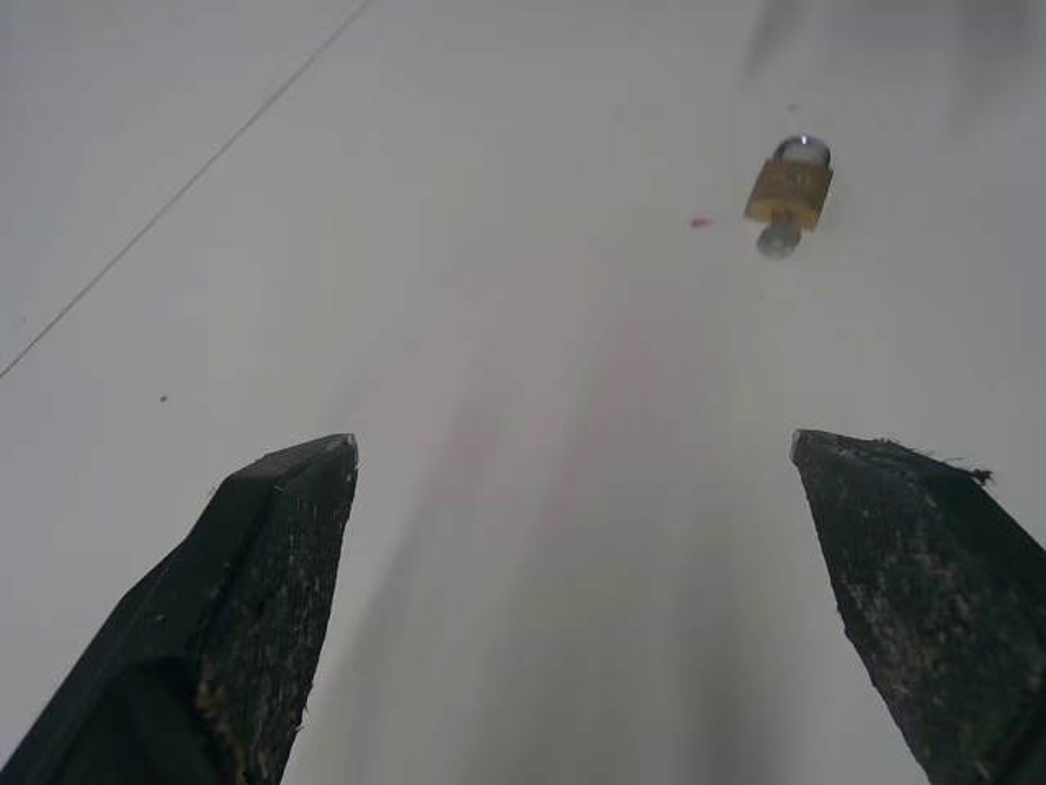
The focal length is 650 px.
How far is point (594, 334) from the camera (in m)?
0.198
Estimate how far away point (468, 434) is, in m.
0.182
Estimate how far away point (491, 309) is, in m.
0.207
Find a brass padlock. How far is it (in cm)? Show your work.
Pixel: (790, 192)
Edges: (757, 182), (822, 208)
Size in the image = sqrt((822 - 757)^2 + (208 - 182)^2) = 70 px
Real size: about 2.3 cm
Depth = focal length * real size / size in the image = 650 * 2.3 / 70 = 21.4 cm
